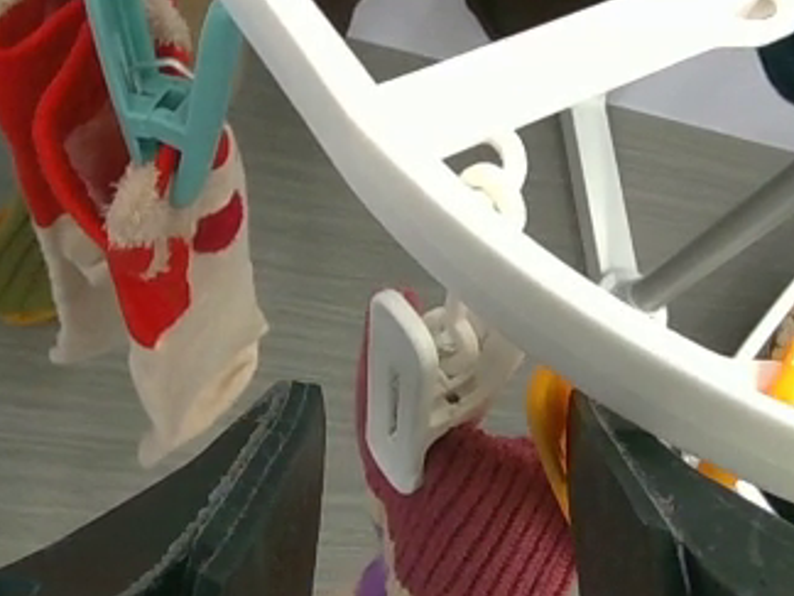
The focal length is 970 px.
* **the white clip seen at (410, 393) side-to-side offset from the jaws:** Left by 0.006m
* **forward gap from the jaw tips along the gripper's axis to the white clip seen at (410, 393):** 0.009m
